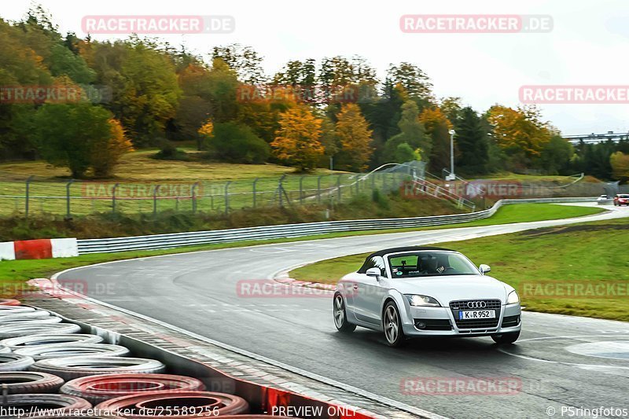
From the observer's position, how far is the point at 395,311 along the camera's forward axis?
37.1 feet

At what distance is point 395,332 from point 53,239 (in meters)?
27.9

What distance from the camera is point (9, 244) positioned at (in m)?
33.6

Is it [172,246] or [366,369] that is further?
[172,246]

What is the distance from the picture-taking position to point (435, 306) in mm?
10781

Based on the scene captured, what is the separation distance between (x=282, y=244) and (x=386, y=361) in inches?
1324

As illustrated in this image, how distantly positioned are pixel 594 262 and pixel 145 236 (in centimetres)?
2348

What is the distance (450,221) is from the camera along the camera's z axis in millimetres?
62062

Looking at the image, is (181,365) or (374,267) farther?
(374,267)

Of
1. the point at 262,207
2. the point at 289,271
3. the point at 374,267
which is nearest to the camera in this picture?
the point at 374,267

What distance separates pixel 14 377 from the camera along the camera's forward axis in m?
7.23

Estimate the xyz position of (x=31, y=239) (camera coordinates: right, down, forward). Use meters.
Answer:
(-13.65, 1.44, 38.34)

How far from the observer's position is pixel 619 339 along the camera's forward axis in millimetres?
11828

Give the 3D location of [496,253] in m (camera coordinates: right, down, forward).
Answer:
(7.61, 1.84, 33.19)

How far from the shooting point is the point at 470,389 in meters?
8.30

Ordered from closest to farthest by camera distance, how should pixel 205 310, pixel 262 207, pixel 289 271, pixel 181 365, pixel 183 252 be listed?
pixel 181 365
pixel 205 310
pixel 289 271
pixel 183 252
pixel 262 207

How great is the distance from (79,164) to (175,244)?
118 ft

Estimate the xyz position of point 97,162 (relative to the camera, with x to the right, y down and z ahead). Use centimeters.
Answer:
(-2080, -451, 7600)

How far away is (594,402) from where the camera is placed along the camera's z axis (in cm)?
748

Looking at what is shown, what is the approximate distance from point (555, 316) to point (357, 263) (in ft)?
55.8

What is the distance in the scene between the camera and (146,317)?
15.5 meters

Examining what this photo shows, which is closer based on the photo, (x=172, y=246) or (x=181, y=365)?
(x=181, y=365)

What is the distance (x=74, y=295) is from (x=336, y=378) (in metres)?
12.8
